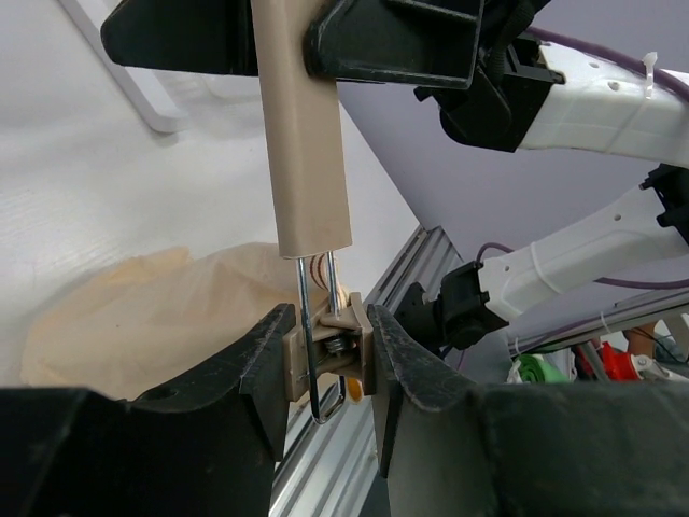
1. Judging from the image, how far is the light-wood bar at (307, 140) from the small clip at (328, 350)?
0.063 m
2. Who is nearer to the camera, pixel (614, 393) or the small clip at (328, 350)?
pixel (614, 393)
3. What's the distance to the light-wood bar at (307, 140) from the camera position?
0.117 m
